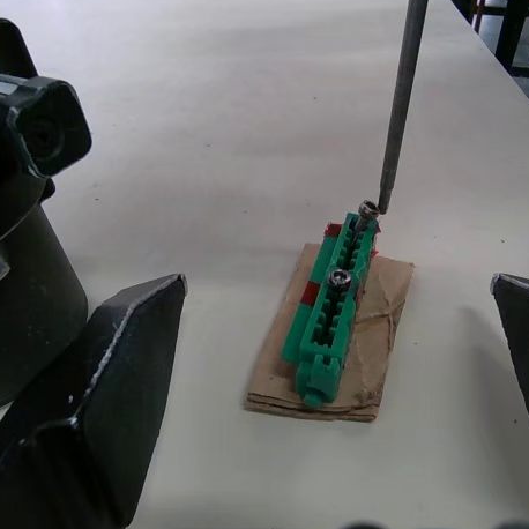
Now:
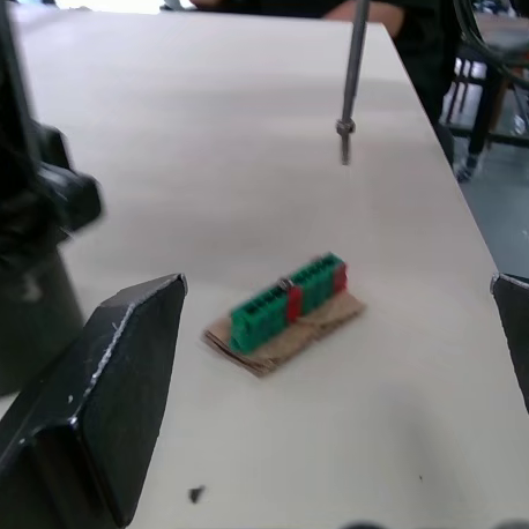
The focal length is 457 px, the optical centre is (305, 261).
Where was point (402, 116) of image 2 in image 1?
[445, 30]
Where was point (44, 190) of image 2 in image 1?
out of view
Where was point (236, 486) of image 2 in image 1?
out of view
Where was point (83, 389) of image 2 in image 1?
on the gripper
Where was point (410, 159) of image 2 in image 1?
[467, 78]
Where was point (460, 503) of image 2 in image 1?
out of view
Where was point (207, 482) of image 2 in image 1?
out of view
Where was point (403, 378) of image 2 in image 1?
out of view
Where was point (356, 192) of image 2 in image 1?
[410, 118]
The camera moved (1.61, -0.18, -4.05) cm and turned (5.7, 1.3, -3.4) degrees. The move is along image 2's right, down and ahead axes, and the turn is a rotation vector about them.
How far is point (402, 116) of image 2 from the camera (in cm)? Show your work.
In image 1: (445, 30)
Lens distortion: small
Without the rotation = (445, 30) rotated by (-5.7, -1.3, 3.4) degrees = (440, 94)
Shift in x = 440 - 402 = 38 px
Pixels from centre = 440 - 305 = 135 px
Depth = (focal length · move right - pixels from centre · move ahead) / shift = (457 · 1.61 - 135 · (-4.05)) / 38 = (735.77 - (-546.75)) / 38 = 1282.52 / 38 = 33.8 cm
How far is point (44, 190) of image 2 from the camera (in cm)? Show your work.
In image 1: out of view, so can't triangulate
Depth ≈ 10.6 cm
